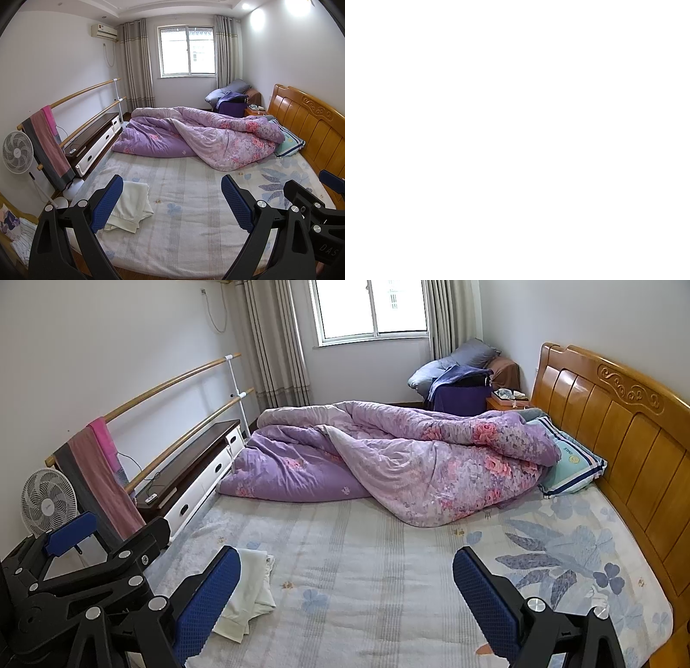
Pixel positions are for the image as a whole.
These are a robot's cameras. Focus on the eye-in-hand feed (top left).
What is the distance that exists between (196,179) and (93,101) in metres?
2.268

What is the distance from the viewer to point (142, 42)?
2.481 m

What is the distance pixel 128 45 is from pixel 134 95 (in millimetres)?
1326

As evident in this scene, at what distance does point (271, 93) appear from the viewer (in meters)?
1.693

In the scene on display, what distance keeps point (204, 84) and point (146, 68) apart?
1475 millimetres

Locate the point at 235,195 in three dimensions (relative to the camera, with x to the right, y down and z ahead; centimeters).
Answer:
(4.7, 4.1, 8.6)

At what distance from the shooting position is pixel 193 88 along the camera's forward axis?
10.258ft

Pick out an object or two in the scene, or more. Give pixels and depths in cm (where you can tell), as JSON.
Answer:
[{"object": "bed", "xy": [189, 217], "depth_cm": 66.6}, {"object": "towel rail", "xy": [81, 128], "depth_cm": 151.4}, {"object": "folded cream-white garment", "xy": [132, 204], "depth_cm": 68.8}, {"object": "wooden headboard", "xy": [309, 127]}, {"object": "crumpled purple floral quilt", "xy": [200, 136], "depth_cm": 112.1}, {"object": "pillow", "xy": [289, 140]}]

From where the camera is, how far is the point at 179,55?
281.4 cm

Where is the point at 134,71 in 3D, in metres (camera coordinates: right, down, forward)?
(-0.932, -1.669, 2.875)

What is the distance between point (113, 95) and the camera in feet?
9.073

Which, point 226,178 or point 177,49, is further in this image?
point 177,49

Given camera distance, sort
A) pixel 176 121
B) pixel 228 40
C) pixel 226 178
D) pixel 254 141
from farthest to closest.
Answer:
pixel 228 40 → pixel 176 121 → pixel 254 141 → pixel 226 178

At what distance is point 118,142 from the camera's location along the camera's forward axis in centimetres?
124.2

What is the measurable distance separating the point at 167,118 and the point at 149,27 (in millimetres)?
2677

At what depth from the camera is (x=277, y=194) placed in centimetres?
67.0

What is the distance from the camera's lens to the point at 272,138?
0.925 meters

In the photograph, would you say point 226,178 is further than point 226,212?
No
